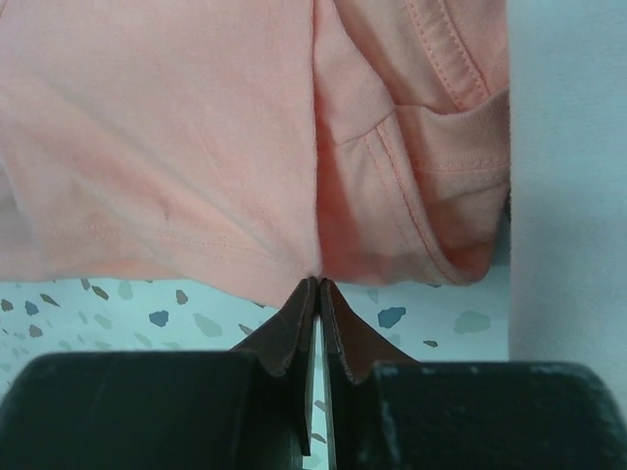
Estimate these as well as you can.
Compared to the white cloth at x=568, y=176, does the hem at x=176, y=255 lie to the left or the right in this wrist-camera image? left
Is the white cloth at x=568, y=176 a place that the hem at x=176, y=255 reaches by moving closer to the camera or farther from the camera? closer
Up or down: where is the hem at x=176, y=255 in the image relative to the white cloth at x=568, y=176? down
